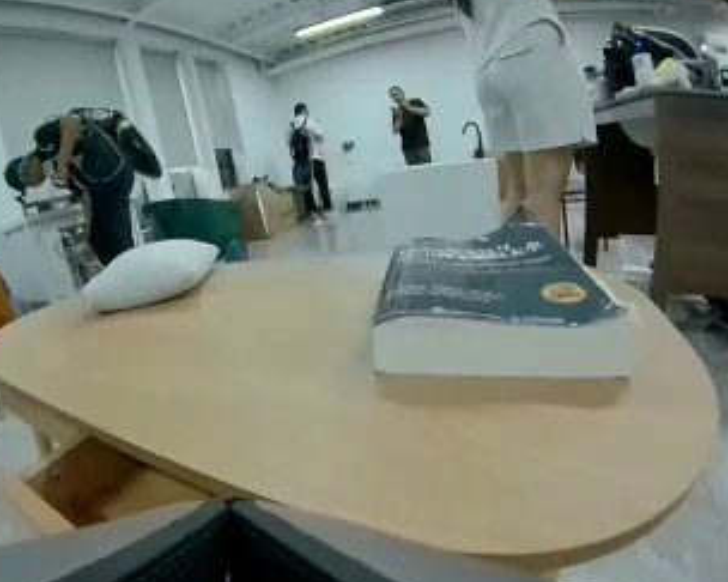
Prompt: Is distance camera to the spot at pixel 381,94 smaller than 200 centimeters? Yes or no?
Response: no

Prompt: I need to know if the spot at pixel 259,164 is closer than 900 centimeters to the camera. Yes or no?
Response: yes

Prompt: Need depth of the spot at pixel 288,276 from the camera. Round it.
Response: ~55 centimeters

Prompt: Please report how much more distance separates the camera from the spot at pixel 238,152 than from the spot at pixel 171,137. Round it.
Response: ~105 centimeters

Prompt: depth from camera for the spot at pixel 185,286
Round it.
Response: ~49 centimeters

